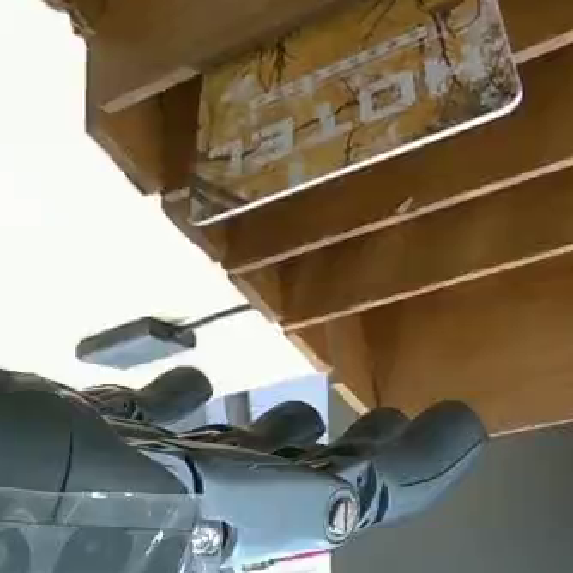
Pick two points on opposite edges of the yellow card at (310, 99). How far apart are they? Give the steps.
Actual size ≈ 5.4 cm
Endpoints: (194, 142), (505, 28)
Size in the image = sqrt((505 - 194)^2 + (142 - 28)^2) = 331 px
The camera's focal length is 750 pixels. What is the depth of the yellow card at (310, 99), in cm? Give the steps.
Depth = focal length * actual size / size in the image = 750 * 5.4 / 331 = 12.2 cm
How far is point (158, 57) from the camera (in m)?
0.145
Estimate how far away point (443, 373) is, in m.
0.225
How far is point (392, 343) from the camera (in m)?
0.236
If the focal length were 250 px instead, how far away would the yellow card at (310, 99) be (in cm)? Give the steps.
Depth = focal length * actual size / size in the image = 250 * 5.4 / 331 = 4.1 cm
